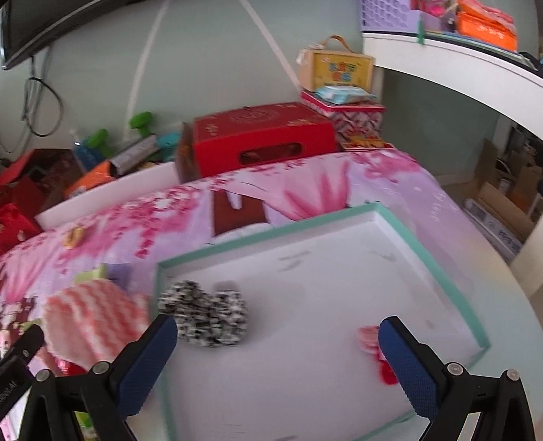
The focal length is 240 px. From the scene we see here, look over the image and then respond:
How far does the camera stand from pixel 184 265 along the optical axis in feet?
0.889

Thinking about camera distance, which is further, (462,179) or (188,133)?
(462,179)

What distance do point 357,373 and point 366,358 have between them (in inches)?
0.69

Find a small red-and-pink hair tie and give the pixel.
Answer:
(374,346)

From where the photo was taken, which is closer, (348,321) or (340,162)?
(348,321)

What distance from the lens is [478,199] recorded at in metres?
0.508

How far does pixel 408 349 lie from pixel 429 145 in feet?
4.081

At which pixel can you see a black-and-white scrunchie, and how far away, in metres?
[204,314], 0.205 metres

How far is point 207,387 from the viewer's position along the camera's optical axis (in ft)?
0.572

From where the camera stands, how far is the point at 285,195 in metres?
0.380

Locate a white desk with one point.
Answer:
[508,86]

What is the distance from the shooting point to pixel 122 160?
1.428 feet

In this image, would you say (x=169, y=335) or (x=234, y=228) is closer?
(x=169, y=335)

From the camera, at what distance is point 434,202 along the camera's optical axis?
34.4 cm

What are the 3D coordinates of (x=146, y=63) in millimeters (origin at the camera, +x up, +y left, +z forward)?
(475, 364, 534)

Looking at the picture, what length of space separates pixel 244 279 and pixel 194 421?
16.3 centimetres

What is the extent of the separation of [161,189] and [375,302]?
439 mm

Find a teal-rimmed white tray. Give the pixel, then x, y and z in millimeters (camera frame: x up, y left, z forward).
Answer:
[445,279], at (-58, -187, 206)

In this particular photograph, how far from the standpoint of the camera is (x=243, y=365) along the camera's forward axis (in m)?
0.190

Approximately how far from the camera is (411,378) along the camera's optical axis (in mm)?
64

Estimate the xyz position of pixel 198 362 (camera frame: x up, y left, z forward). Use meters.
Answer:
(-0.133, 0.071, 0.193)
